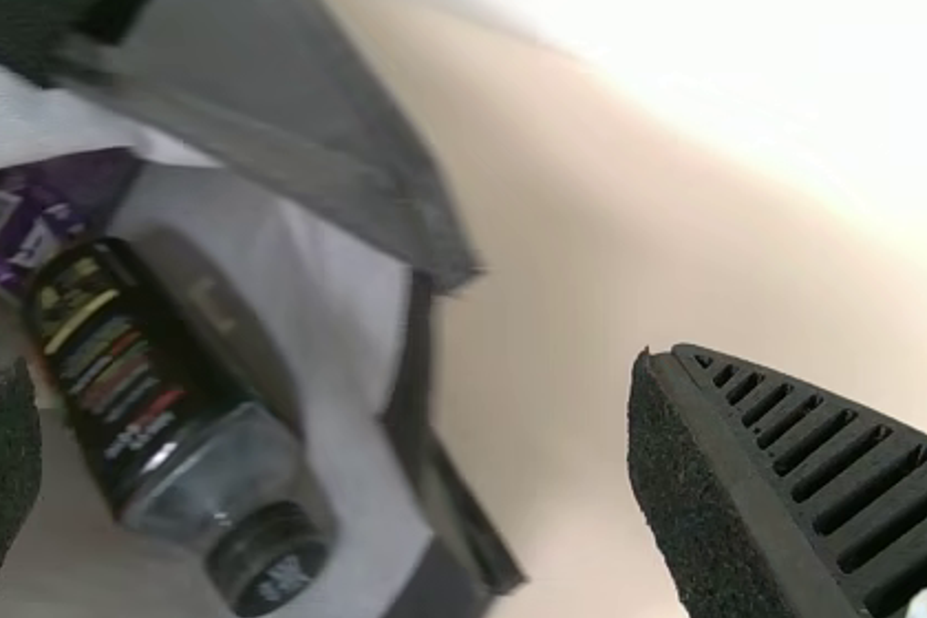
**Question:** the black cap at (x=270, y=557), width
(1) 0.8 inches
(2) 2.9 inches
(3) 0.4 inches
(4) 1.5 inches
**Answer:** (4) 1.5 inches

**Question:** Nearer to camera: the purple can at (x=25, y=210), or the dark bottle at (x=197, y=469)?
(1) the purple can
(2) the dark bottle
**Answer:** (2) the dark bottle

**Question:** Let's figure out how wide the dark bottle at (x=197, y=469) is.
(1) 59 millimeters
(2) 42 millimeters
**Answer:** (1) 59 millimeters

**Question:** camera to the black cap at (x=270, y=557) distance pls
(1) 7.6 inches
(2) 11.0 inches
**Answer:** (2) 11.0 inches

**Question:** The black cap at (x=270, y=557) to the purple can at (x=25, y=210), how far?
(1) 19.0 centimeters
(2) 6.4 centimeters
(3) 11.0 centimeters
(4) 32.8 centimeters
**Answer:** (1) 19.0 centimeters

